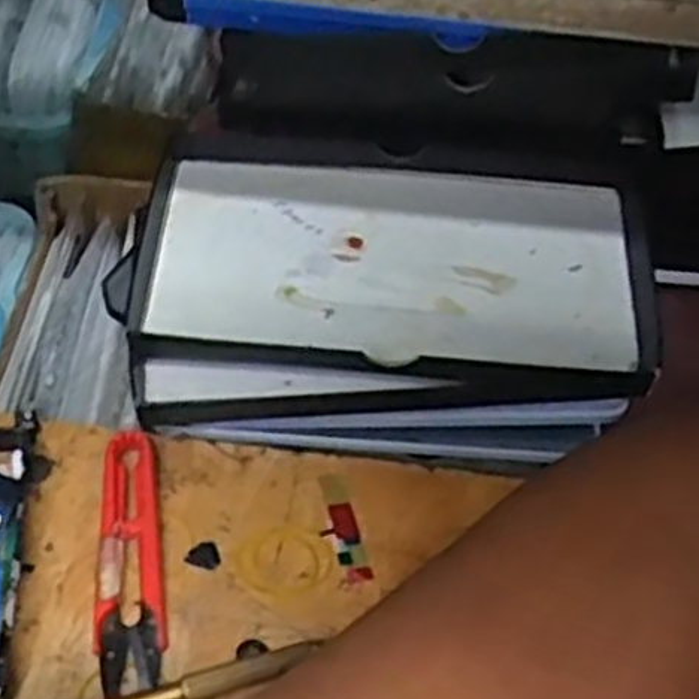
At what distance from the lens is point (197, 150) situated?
0.459 metres

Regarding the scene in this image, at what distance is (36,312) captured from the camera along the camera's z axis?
1.778 feet

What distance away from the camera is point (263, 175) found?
457 millimetres

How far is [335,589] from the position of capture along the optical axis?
14.72 inches

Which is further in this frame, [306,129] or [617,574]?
[306,129]

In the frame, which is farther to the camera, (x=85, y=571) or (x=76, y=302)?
(x=76, y=302)

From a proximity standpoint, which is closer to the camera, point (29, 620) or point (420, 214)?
point (29, 620)

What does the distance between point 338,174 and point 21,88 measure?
0.298m

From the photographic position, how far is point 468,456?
1.416ft

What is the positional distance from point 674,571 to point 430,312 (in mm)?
148

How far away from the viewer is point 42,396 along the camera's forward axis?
1.722 ft

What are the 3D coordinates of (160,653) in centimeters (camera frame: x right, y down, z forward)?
(-6.3, 10.1, 35.3)

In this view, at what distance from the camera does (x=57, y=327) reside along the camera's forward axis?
0.538 metres

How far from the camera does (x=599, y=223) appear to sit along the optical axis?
449 mm

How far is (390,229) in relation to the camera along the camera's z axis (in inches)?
17.46

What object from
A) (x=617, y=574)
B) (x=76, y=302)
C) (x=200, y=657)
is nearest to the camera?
(x=617, y=574)

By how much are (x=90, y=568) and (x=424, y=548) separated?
0.119m

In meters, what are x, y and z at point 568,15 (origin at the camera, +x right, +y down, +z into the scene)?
(0.052, -0.079, 0.259)

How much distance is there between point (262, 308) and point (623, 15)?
0.198 metres

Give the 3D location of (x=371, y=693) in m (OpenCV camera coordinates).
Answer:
(0.005, 0.086, 0.264)

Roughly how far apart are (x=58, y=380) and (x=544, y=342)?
0.248m

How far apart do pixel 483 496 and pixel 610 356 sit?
0.073 meters

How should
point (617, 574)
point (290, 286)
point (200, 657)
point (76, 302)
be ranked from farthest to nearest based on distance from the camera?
point (76, 302)
point (290, 286)
point (200, 657)
point (617, 574)
